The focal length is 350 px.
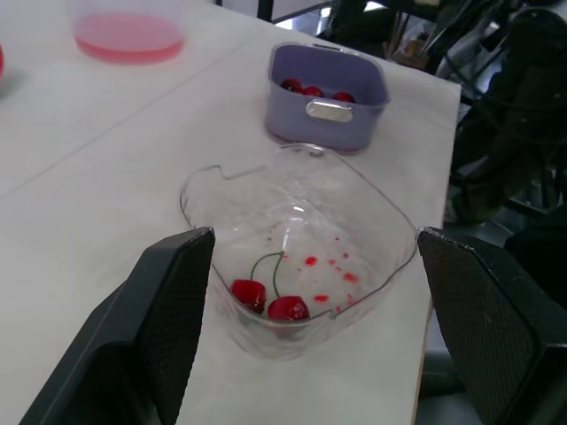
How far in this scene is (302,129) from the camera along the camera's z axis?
1.385 ft

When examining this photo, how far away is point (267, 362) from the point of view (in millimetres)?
242

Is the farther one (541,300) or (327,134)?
(327,134)

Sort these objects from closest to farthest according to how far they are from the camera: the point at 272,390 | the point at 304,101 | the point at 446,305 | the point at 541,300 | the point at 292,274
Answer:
1. the point at 541,300
2. the point at 446,305
3. the point at 272,390
4. the point at 292,274
5. the point at 304,101

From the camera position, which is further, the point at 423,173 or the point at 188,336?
the point at 423,173

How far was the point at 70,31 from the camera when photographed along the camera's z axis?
1.845 feet

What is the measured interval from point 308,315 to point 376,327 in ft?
0.187

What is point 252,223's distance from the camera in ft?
1.080

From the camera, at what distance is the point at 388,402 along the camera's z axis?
0.784 ft

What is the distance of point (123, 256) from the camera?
0.930 ft

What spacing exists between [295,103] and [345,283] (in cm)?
21.2

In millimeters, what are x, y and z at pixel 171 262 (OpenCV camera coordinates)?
(-24, 10, 72)

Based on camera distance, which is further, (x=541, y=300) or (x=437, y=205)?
(x=437, y=205)

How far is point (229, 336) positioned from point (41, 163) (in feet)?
0.877

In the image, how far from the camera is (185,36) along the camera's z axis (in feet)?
2.014

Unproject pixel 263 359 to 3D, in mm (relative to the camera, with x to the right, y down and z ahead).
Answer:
(-16, 102, 243)

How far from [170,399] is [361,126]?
0.397 metres

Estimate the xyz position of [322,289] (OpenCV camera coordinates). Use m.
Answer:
(0.030, 0.063, 0.291)

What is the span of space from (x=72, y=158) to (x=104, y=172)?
0.042 metres

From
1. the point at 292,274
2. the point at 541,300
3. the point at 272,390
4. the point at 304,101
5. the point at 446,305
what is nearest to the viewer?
the point at 541,300

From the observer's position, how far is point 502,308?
2.53 inches

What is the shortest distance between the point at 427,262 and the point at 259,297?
0.607 feet

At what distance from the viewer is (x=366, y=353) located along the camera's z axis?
25.9 cm
